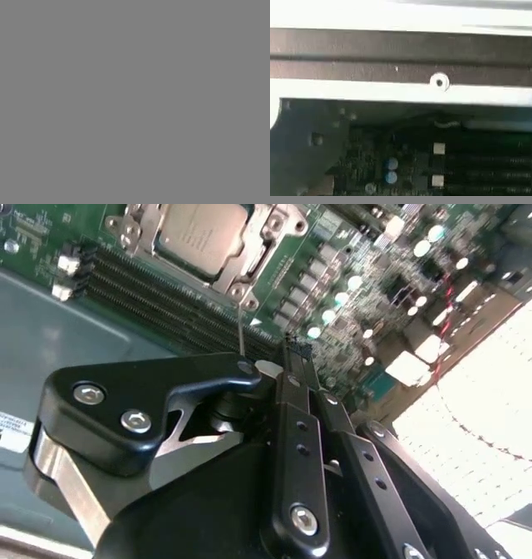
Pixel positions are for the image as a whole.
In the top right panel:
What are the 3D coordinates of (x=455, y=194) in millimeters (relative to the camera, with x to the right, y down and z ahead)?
(36, 65, 223)

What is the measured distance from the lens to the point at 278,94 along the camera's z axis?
0.095m

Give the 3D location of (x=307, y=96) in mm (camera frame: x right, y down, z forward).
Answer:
(-24, 0, 93)

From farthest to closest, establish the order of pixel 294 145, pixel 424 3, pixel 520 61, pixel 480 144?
pixel 424 3
pixel 480 144
pixel 294 145
pixel 520 61

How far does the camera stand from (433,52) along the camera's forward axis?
90 millimetres

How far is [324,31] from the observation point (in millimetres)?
95

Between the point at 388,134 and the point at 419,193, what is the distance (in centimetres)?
4.5

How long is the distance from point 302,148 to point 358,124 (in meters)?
0.087

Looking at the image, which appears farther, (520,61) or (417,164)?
(417,164)

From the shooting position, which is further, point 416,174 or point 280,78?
point 416,174

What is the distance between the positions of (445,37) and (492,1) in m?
0.199

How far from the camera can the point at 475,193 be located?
8.72 inches

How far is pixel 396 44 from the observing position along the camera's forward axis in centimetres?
9.2

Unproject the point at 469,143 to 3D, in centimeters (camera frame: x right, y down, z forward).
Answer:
(4.7, 3.1, 23.0)

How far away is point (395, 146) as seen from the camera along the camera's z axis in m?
0.236

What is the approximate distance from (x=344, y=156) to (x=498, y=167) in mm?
106

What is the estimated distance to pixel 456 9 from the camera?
272 millimetres

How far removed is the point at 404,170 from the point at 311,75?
0.494 feet

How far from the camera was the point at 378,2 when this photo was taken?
28.1 cm

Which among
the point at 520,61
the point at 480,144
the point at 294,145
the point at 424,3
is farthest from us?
the point at 424,3

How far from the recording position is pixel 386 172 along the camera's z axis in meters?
0.231

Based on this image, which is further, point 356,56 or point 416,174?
point 416,174

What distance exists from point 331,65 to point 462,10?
0.652ft
